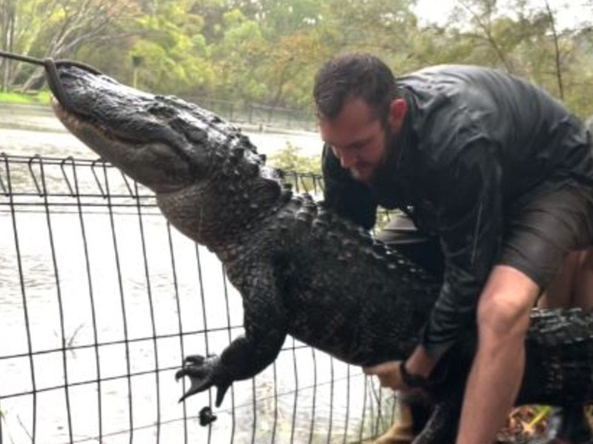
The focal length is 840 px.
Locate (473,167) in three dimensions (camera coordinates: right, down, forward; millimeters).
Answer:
(560, -172, 2624)

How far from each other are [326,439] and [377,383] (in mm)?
959

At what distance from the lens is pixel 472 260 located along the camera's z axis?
107 inches

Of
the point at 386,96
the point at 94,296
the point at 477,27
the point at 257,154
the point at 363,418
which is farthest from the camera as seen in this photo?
the point at 477,27

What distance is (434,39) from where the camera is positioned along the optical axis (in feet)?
28.3

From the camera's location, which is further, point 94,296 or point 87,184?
point 87,184

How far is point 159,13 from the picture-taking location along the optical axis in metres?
36.0

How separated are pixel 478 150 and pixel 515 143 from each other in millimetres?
294

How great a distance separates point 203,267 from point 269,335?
5268 millimetres

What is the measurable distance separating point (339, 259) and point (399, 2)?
656 cm

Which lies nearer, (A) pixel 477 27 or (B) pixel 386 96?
(B) pixel 386 96

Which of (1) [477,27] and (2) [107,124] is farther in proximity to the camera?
(1) [477,27]

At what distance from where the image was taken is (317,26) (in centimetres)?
1044

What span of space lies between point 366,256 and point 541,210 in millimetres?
686

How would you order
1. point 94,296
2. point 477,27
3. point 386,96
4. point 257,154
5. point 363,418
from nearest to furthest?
point 386,96, point 257,154, point 363,418, point 94,296, point 477,27

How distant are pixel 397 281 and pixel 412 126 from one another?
2.37 feet

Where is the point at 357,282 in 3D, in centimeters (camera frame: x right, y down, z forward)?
(23, 23, 317)

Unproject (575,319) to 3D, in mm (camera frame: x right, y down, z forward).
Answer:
(1108, 388, 3267)

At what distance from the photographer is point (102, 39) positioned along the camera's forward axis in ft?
102

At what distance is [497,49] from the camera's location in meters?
8.33

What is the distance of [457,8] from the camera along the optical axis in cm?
857

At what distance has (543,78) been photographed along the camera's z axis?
864cm

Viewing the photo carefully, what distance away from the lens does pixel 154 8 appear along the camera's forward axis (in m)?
35.7
